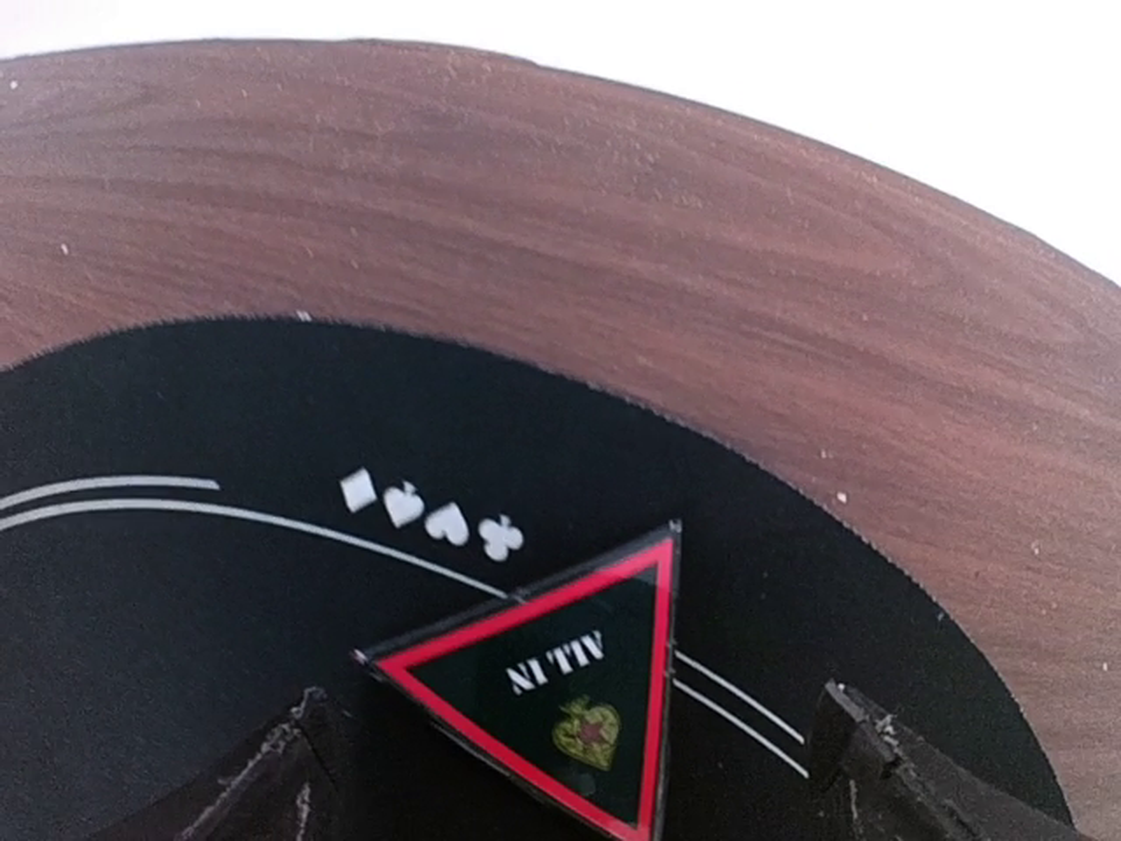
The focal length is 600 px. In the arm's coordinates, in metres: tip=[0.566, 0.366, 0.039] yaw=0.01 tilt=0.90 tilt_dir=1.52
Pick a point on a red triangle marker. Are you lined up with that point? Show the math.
Red triangle marker: at (547, 682)
Where the gripper would land, going straight down: (575, 732)
Gap right in the picture ~ -0.005 m
Gap up in the picture ~ 0.010 m
Picture right, in the arm's axes = (cos(yaw), sin(yaw)) = (cos(0.01), sin(0.01)) = (1.000, 0.010)
Picture up, in the arm's axes = (-sin(yaw), cos(yaw)) = (-0.010, 1.000)
Move = gap right * picture right + gap up * picture up = -0.005 * (1.000, 0.010) + 0.010 * (-0.010, 1.000) = (-0.005, 0.010) m
New position = tip + move = (0.566, 0.366) + (-0.005, 0.010) = (0.561, 0.376) m
Length of the move = sqrt((-0.005)**2 + 0.010**2) = 0.011 m
Lined up (within 0.02 m)? 0.011 < 0.02, so yes
